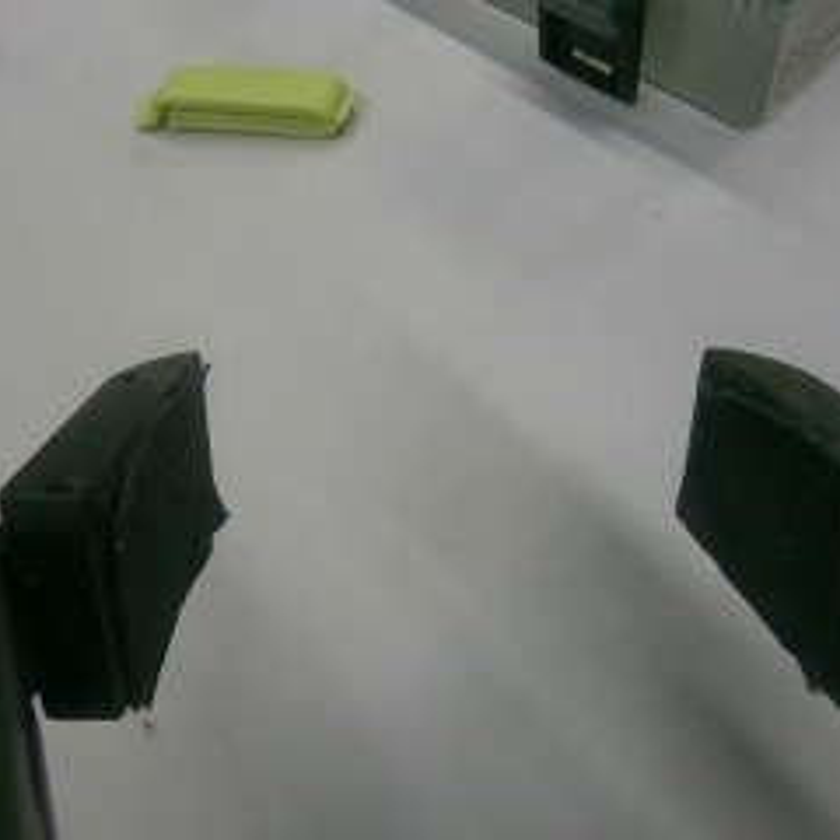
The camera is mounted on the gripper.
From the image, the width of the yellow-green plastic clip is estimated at 0.6 inches.
